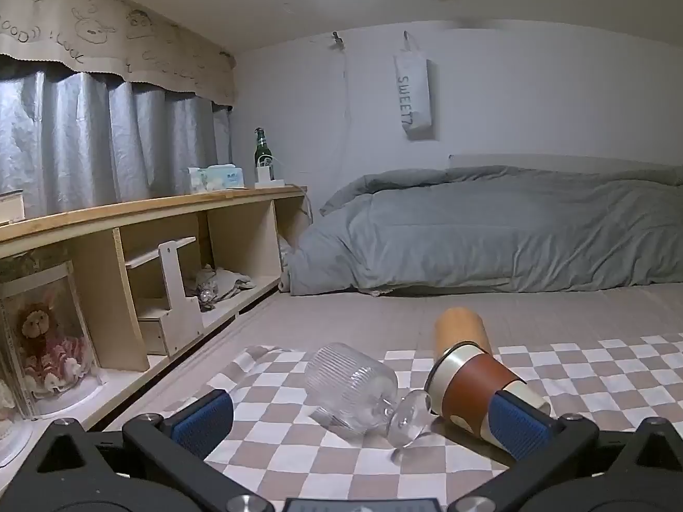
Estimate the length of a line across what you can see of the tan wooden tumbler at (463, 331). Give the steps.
True size ≈ 6.3 cm
Endpoints: (434, 333), (485, 330)
Size in the image = sqrt((485 - 434)^2 + (333 - 330)^2) = 51 px
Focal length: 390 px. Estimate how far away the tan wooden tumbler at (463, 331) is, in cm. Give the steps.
Depth = focal length * true size / size in the image = 390 * 6.3 / 51 = 48.2 cm
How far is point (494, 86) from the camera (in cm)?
125.3
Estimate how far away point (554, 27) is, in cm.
111.8
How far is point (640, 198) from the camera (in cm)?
106.7
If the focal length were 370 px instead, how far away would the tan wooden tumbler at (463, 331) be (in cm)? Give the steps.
Depth = focal length * true size / size in the image = 370 * 6.3 / 51 = 45.7 cm
